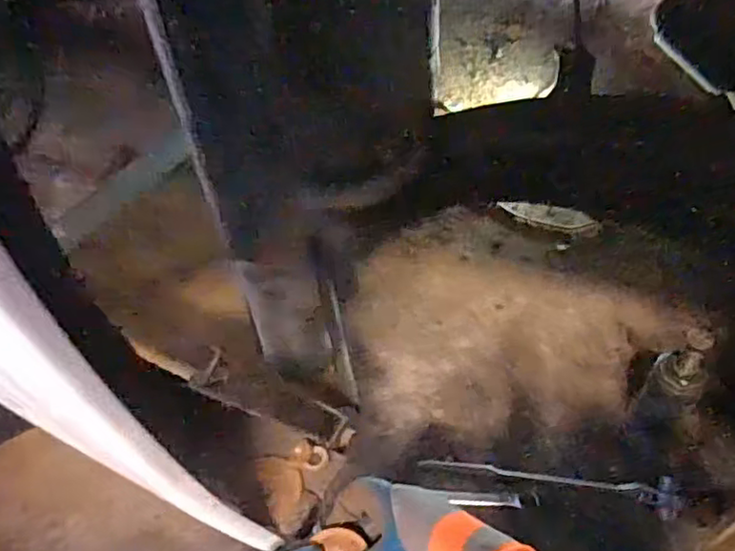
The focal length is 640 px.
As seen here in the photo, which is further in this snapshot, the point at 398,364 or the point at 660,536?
the point at 398,364

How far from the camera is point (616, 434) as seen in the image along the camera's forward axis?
2.810 feet

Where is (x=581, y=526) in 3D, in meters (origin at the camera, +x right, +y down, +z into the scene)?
(0.284, 0.333, 0.781)

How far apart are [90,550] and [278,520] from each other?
1.530ft

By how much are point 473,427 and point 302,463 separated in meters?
0.399

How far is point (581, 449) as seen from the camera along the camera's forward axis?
0.864 m

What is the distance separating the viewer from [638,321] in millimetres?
969

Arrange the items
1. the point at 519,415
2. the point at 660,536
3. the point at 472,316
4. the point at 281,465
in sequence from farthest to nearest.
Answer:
the point at 472,316 > the point at 519,415 > the point at 660,536 > the point at 281,465

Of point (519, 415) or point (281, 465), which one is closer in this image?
point (281, 465)

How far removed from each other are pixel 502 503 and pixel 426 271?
0.437 m

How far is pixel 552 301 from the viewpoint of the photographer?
104.1 centimetres

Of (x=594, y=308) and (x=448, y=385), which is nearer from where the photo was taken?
(x=448, y=385)

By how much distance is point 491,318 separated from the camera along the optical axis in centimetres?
100.4

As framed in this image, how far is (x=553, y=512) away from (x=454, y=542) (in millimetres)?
432

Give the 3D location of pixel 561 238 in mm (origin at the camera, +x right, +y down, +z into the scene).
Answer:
(343, -62, 1086)

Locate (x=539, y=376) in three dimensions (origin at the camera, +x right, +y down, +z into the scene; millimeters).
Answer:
(264, 154, 931)

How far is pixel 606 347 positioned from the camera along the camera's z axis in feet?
3.121

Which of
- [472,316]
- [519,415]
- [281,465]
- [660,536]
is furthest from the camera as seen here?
[472,316]

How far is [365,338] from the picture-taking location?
0.983 meters

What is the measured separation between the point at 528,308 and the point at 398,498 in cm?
61.5

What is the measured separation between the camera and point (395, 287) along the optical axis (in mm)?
1079

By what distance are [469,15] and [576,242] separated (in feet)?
2.162

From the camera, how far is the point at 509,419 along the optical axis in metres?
0.886
